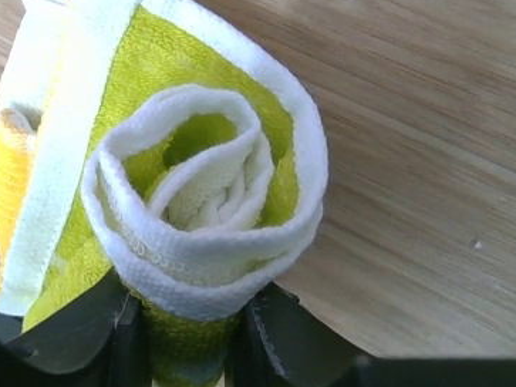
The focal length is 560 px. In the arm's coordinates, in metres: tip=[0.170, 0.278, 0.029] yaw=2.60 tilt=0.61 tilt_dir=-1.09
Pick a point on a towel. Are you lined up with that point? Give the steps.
Towel: at (151, 150)
Where the gripper would land if lowered straight down: (221, 217)
Gap right in the image ≈ 0.000 m
Gap up in the image ≈ 0.039 m
Image right, in the arm's axes = (cos(yaw), sin(yaw)) = (cos(2.60), sin(2.60)) = (-0.857, 0.516)
Image up, in the arm's axes = (-sin(yaw), cos(yaw)) = (-0.516, -0.857)
Move = gap right · image right + gap up · image up = 0.000 · (-0.857, 0.516) + 0.039 · (-0.516, -0.857) = (-0.020, -0.033) m
New position = tip + move = (0.170, 0.278) + (-0.020, -0.033) = (0.150, 0.245) m
Length of the move = √((-0.020)² + (-0.033)²) = 0.039 m
Lined up (within 0.02 m)? 0.039 ≥ 0.02, so no
